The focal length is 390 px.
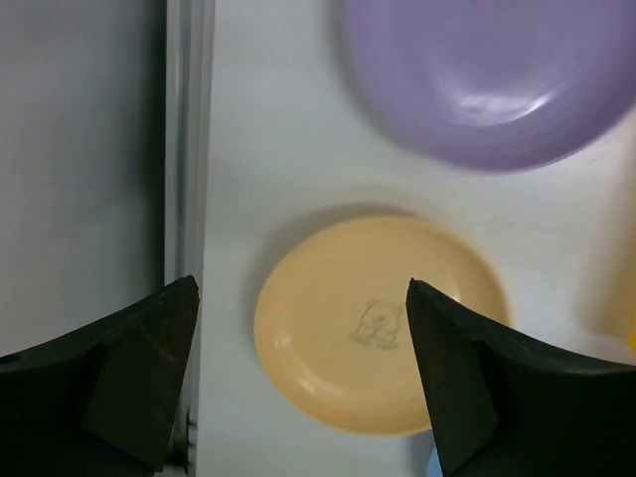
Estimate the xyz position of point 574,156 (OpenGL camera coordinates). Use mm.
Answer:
(174, 57, -266)

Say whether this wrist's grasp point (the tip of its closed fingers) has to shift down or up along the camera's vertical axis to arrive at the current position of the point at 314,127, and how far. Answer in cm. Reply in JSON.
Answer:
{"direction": "up", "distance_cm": 9.5}

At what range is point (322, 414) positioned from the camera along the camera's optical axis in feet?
1.118

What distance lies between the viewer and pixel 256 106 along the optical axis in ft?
0.874

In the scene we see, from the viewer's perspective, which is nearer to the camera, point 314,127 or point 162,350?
point 162,350

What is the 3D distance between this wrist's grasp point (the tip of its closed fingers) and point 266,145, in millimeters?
155

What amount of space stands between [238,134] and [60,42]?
113mm

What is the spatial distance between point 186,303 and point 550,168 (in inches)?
10.11

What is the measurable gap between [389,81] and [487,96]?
0.216 feet

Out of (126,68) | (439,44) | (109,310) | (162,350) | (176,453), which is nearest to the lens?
(162,350)

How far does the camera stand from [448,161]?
27.2cm

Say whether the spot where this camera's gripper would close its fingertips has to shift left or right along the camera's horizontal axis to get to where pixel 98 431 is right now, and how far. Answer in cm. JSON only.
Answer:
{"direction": "left", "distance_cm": 4.0}

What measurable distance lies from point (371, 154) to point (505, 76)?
99 millimetres

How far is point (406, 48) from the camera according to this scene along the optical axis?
24.8 centimetres

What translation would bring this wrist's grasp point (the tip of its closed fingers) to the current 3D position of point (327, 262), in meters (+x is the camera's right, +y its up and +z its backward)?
(0.011, 0.000, -0.155)

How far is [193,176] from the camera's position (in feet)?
0.957

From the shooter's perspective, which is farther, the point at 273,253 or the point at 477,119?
the point at 273,253

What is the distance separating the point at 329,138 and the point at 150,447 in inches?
8.48

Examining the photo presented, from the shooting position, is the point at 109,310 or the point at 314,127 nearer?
the point at 314,127

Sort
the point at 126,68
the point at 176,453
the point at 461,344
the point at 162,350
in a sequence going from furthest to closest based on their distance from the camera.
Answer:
the point at 176,453 → the point at 126,68 → the point at 162,350 → the point at 461,344

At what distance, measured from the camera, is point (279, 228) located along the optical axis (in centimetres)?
29.7

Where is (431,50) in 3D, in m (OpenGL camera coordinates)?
(0.070, 0.121, -0.247)

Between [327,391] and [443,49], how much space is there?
0.941 feet

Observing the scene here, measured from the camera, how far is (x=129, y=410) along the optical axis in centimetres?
9.3

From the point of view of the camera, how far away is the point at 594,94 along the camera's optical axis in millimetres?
251

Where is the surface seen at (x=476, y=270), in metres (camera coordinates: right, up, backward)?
(0.118, -0.024, -0.296)

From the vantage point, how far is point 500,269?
0.982ft
